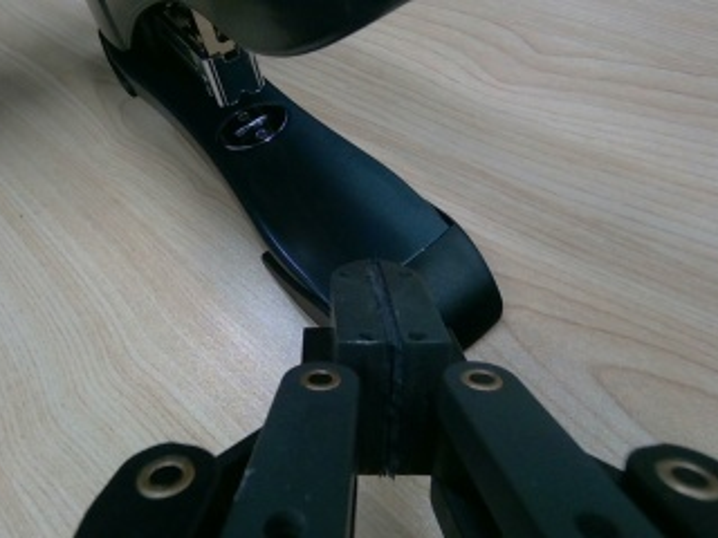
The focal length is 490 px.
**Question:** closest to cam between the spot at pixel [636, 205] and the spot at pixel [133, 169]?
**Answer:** spot at pixel [636, 205]

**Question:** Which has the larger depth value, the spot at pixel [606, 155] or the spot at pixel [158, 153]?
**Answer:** spot at pixel [158, 153]

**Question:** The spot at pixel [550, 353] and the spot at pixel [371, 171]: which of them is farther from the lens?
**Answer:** spot at pixel [371, 171]

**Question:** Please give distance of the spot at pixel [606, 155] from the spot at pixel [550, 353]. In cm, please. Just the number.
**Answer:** 7.9

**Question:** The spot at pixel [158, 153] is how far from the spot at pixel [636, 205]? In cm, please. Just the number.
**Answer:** 17.7

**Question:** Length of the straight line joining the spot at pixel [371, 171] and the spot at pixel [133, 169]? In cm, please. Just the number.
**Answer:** 10.4

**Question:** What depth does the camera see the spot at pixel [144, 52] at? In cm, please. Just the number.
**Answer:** 20.4

